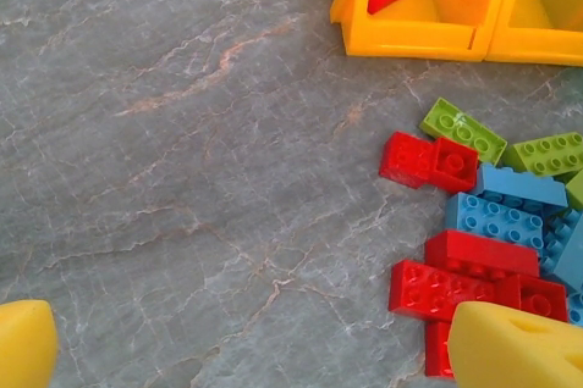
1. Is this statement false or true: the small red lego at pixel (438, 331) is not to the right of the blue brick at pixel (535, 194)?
true
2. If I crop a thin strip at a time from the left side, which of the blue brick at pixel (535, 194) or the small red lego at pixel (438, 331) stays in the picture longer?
the blue brick
